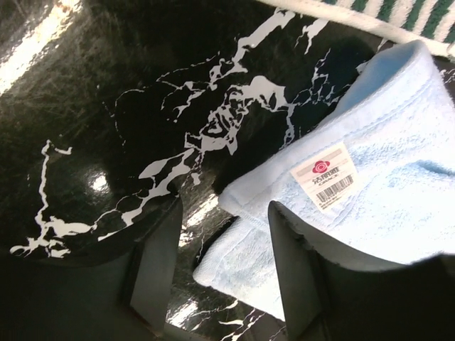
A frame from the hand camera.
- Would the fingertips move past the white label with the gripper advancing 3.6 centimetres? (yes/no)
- Yes
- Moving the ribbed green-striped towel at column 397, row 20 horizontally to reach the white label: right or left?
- Left
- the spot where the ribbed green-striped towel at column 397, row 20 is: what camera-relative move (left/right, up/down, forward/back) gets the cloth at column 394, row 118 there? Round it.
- Right: 0 centimetres / up: 5 centimetres / back: 0 centimetres
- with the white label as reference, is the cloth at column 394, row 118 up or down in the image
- Up
